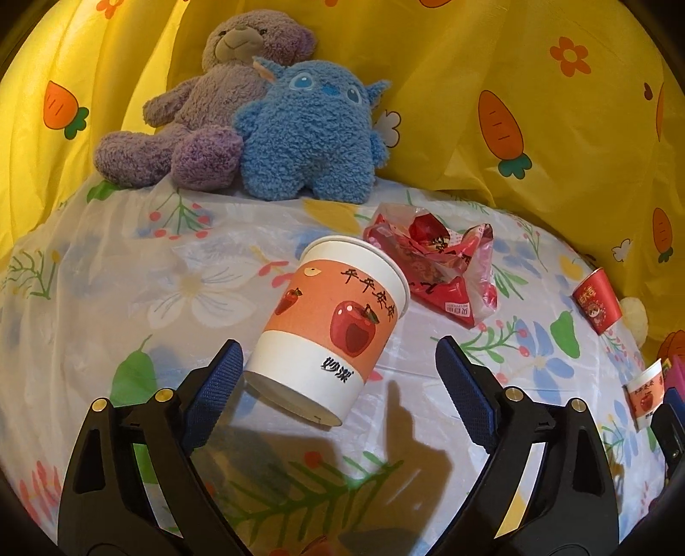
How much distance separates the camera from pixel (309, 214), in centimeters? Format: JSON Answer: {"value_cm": 26}
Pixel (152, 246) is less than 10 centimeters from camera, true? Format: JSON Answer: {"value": false}
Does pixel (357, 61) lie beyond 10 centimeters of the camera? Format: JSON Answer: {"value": true}
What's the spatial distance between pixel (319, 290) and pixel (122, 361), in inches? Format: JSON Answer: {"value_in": 5}
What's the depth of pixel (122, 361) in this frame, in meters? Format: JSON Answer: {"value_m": 0.11}
